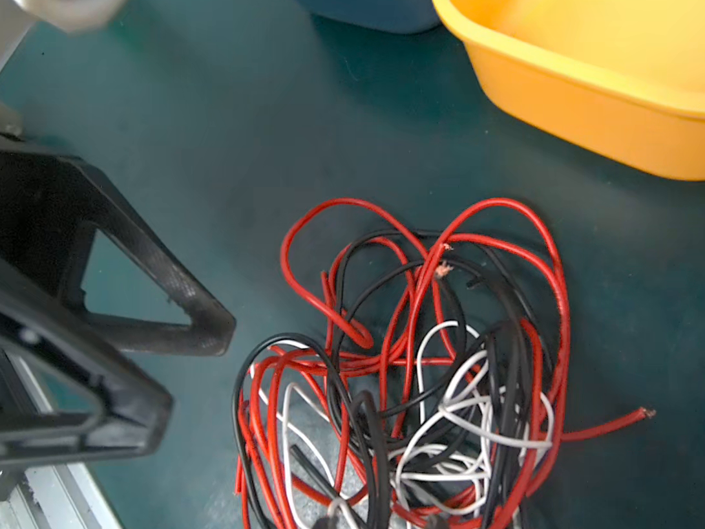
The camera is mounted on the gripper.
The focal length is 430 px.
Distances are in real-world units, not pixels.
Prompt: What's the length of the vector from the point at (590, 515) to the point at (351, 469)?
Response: 10.0 cm.

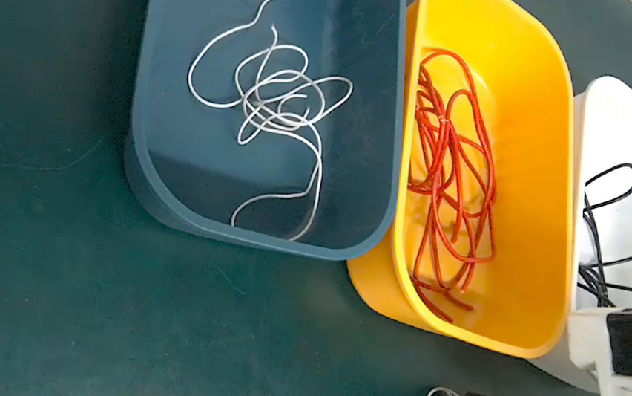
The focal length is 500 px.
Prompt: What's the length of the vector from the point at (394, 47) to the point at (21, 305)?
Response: 27.0 cm.

